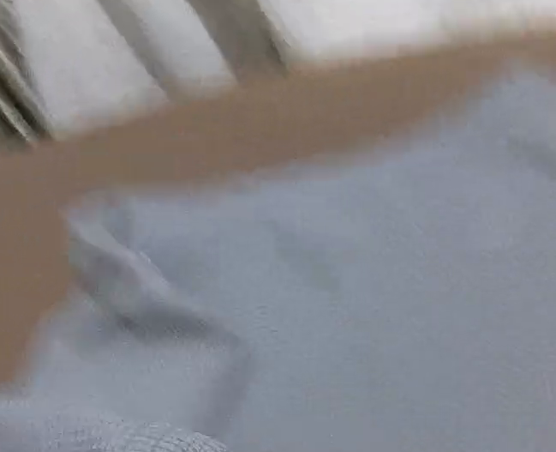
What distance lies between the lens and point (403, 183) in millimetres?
271

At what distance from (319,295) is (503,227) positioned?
0.242 ft

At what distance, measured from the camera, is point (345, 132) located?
0.32 metres

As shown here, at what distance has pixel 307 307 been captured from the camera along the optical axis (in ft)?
0.72

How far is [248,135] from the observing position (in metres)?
0.36

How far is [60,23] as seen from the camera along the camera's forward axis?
770 millimetres

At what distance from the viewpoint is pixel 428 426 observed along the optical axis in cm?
17.0

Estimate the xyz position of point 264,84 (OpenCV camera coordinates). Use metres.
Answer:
(-0.006, -0.091, 0.410)

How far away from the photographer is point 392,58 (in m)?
0.37

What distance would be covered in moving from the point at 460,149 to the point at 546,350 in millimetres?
116

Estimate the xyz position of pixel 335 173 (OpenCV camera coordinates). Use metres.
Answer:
(0.027, -0.024, 0.296)

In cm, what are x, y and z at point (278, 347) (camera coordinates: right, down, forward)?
(0.0, 4.0, 20.9)

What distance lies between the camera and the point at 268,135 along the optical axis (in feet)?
1.15

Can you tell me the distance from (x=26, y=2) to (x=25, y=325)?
61.7cm

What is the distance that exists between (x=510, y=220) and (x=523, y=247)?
15 millimetres

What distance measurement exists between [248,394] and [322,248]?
7.4 centimetres

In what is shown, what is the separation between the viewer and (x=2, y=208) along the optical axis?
1.426 ft

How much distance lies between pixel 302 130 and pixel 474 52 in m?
0.11
